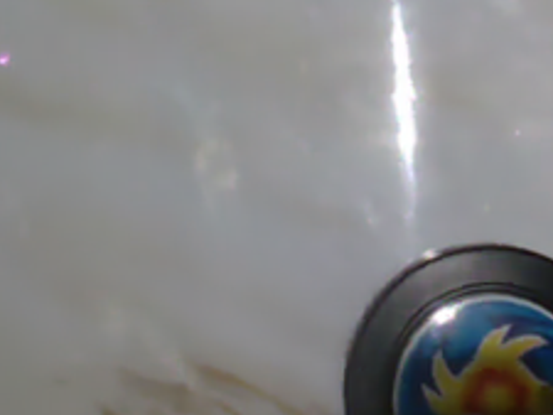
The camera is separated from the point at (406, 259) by 30 centimetres.
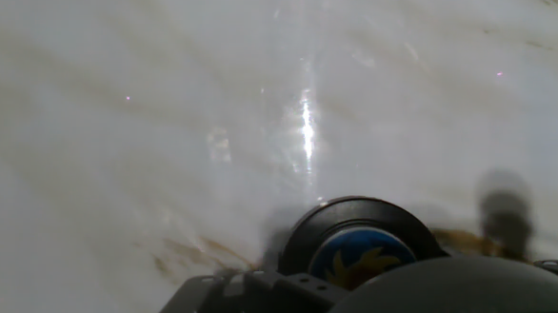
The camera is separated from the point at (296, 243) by 19 centimetres.
